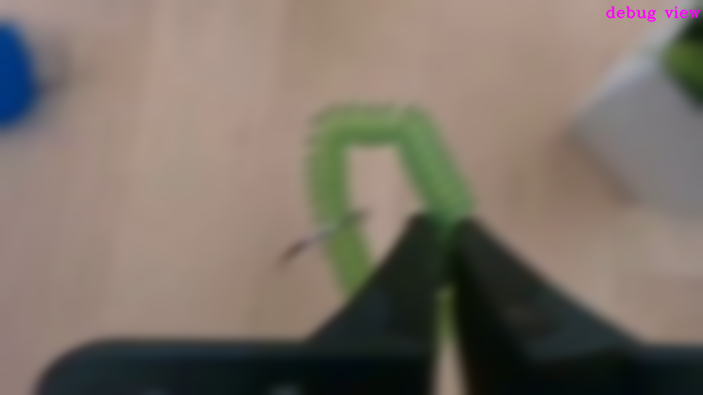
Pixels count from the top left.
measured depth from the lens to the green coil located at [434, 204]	103 mm
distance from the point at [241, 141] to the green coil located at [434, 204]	101 mm
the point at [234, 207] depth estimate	181 mm
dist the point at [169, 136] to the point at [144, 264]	44 mm
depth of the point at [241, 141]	184 mm
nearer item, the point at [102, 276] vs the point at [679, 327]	The point at [102, 276]
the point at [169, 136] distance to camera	181 mm
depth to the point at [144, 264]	174 mm
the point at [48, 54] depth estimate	178 mm
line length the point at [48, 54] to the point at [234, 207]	82 mm
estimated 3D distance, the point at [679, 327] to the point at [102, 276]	218 mm
